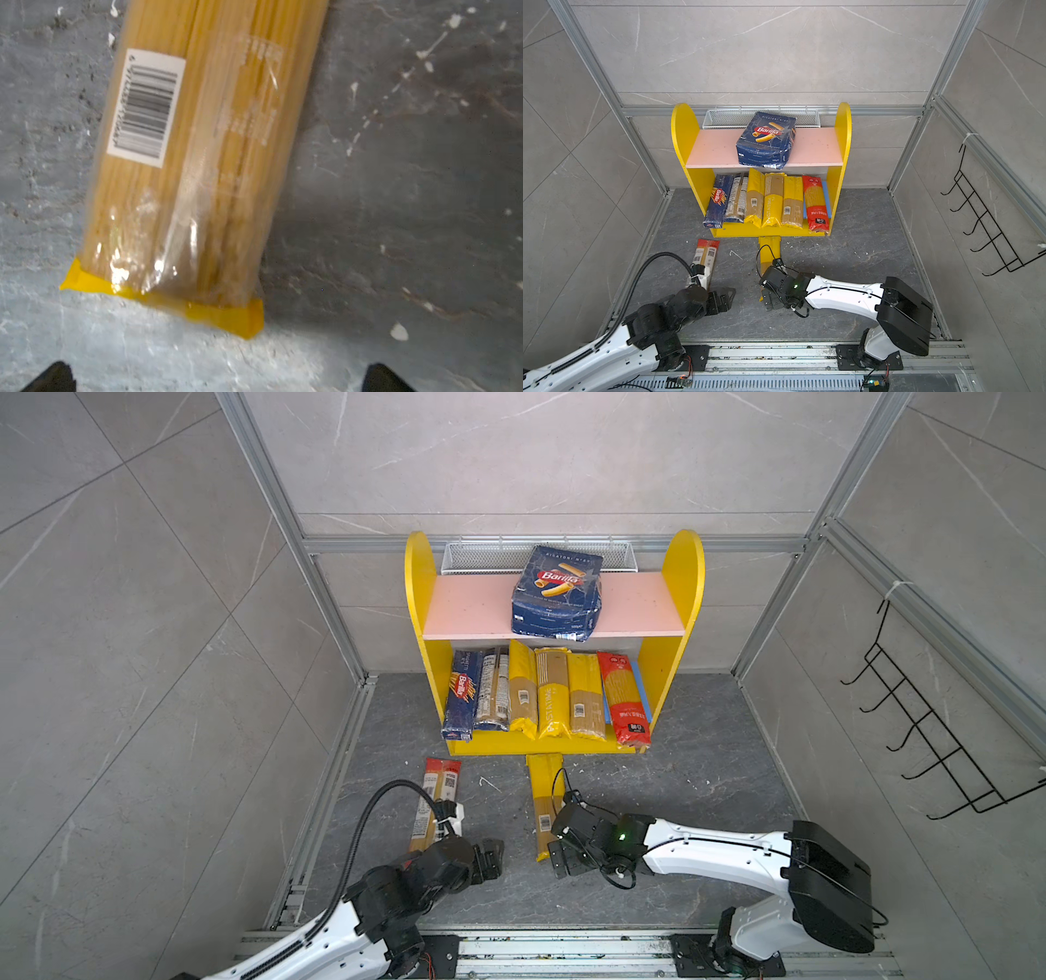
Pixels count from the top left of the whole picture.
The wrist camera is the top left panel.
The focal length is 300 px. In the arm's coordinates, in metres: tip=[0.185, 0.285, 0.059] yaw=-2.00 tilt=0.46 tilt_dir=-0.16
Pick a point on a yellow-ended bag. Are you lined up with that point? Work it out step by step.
Yellow-ended bag: at (204, 124)
Spot straight below the gripper: (225, 337)
Error right in the image ≈ -0.008 m
Error up in the image ≈ 0.079 m
Image right, in the arm's axes = (cos(yaw), sin(yaw)) = (cos(-2.00), sin(-2.00)) = (-0.416, -0.909)
Image up, in the arm's axes = (-sin(yaw), cos(yaw)) = (0.909, -0.416)
Move = error right · image right + error up · image up = -0.008 · (-0.416, -0.909) + 0.079 · (0.909, -0.416) = (0.075, -0.026) m
New position = tip + move = (0.185, 0.285) + (0.075, -0.026) = (0.260, 0.259) m
Length of the move = √(0.075² + (-0.026)²) = 0.079 m
Lined up (within 0.02 m)? 0.079 ≥ 0.02, so no
